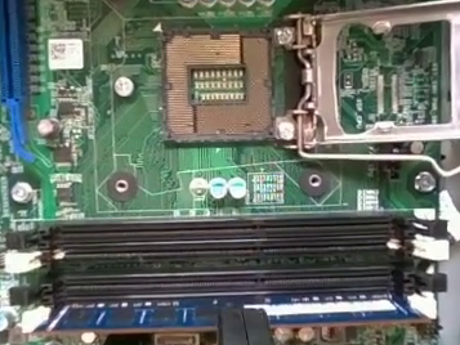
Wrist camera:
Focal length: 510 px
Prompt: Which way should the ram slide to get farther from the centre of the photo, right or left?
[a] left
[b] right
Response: a

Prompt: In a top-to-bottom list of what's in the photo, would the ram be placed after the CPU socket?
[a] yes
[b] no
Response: a

